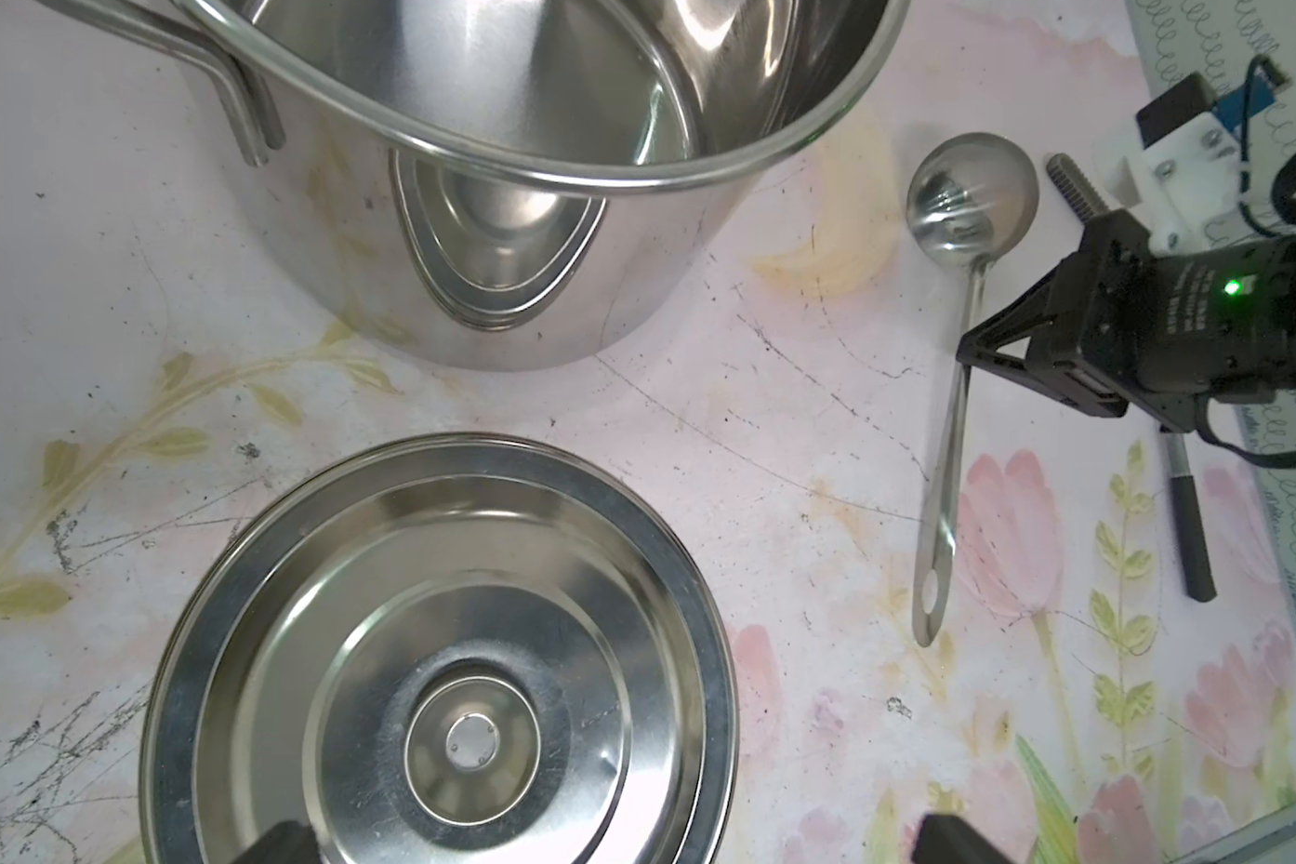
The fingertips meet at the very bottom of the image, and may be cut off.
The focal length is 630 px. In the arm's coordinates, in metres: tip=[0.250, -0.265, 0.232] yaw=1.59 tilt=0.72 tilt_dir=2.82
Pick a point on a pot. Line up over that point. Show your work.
Pot: pixel (313, 277)
Where the gripper would land: (496, 714)
Offset right in the image: about -0.085 m
Offset up in the image: about 0.172 m
Image right, in the arm's axes = (cos(yaw), sin(yaw)) = (cos(1.59), sin(1.59)) = (-0.019, 1.000)
Image up, in the arm's axes = (-sin(yaw), cos(yaw)) = (-1.000, -0.019)
Move = offset right * image right + offset up * image up = -0.085 * (-0.019, 1.000) + 0.172 * (-1.000, -0.019) = (-0.170, -0.088) m
Target = tip + move = (0.250, -0.265) + (-0.170, -0.088) = (0.080, -0.353) m
Distance to move = sqrt((-0.170)^2 + (-0.088)^2) = 0.191 m
Lined up already (within 0.02 m)? 0.191 >= 0.02, so no
